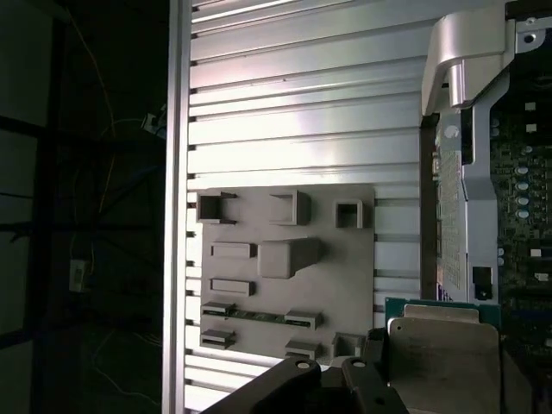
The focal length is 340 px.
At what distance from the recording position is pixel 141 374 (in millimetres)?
1417

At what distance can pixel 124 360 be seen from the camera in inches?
57.15

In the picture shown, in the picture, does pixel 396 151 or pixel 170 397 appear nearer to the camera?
pixel 396 151

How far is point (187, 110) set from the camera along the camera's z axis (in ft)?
1.258

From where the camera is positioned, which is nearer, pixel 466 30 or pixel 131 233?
pixel 466 30

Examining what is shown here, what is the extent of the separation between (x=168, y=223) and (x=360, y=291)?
0.216 meters

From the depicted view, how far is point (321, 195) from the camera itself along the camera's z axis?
1.068 feet

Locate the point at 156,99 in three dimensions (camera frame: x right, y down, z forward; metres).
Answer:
(-0.499, -0.483, 1.440)

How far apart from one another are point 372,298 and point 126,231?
1385 millimetres

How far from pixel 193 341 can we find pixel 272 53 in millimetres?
315

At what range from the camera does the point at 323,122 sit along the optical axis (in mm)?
329

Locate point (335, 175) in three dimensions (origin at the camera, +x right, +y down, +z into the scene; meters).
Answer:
(0.058, -0.036, 0.323)

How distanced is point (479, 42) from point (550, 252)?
0.189m

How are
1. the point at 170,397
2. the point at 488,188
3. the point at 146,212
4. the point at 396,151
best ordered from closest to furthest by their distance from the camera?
the point at 488,188 → the point at 396,151 → the point at 170,397 → the point at 146,212

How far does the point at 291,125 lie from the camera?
34.2 centimetres

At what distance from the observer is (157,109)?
1436mm

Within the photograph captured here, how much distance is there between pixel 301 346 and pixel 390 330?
178mm

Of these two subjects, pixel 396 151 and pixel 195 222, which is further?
pixel 195 222

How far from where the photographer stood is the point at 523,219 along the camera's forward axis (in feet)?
0.933

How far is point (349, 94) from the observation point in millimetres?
321

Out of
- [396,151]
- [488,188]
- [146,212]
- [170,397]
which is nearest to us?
[488,188]

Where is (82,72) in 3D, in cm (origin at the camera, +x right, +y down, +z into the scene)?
(-91.4, -67.0, 160.9)

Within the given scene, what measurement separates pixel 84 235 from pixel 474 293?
1.700 metres
